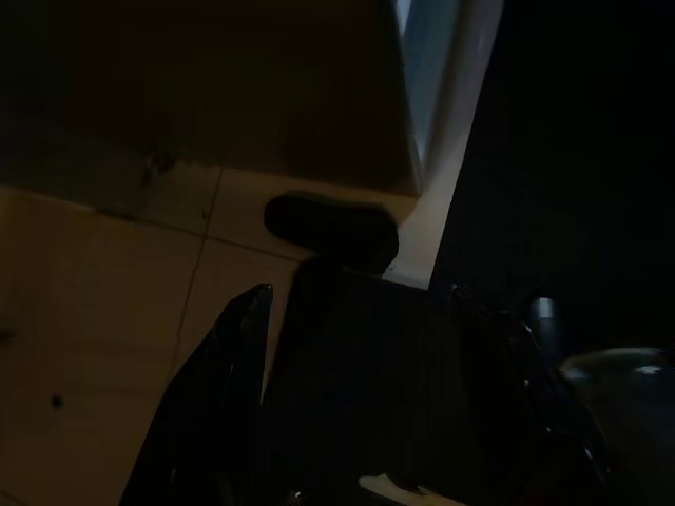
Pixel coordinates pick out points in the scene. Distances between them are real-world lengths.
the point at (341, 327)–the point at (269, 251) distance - 0.170 m
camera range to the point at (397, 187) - 0.608 m
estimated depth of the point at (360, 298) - 0.655 m
